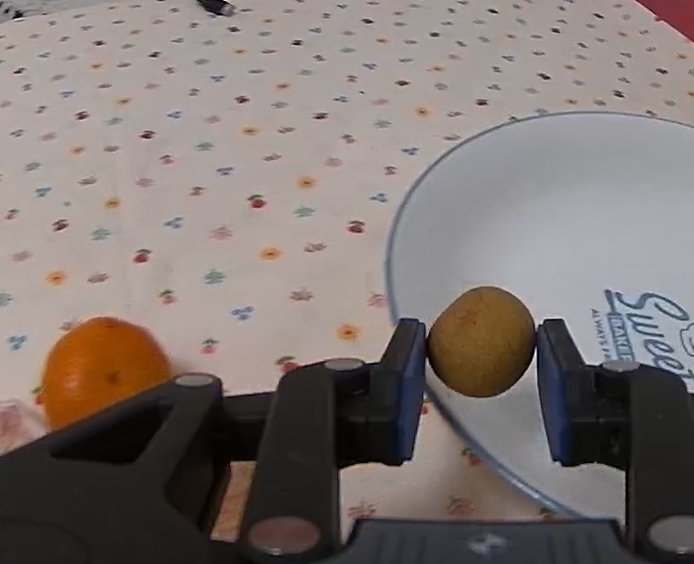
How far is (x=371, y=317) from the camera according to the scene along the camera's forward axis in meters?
0.253

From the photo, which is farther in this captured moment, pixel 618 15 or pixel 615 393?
pixel 618 15

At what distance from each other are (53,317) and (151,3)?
0.945 ft

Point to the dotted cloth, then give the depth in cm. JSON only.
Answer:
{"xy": [124, 130], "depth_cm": 33.4}

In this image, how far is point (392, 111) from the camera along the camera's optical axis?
1.142 ft

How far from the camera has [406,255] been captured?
0.225 metres

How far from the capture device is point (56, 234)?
0.280 m

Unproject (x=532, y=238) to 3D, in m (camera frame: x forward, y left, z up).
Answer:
(0.267, -0.074, 0.017)

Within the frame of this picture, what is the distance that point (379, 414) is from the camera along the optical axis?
0.106m

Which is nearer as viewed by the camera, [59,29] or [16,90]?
[16,90]

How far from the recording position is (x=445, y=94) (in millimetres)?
363

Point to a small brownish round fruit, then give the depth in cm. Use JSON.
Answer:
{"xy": [481, 340], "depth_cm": 14.5}

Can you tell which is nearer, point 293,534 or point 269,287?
point 293,534

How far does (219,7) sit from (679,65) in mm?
316

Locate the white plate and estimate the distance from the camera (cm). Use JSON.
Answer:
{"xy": [582, 194], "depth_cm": 27.9}

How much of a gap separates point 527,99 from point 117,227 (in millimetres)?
230

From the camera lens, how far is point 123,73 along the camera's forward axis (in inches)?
14.73

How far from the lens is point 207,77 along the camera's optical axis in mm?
373

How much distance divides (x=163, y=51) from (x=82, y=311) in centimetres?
20.8

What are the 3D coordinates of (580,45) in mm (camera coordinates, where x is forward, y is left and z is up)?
(422, -156, 159)
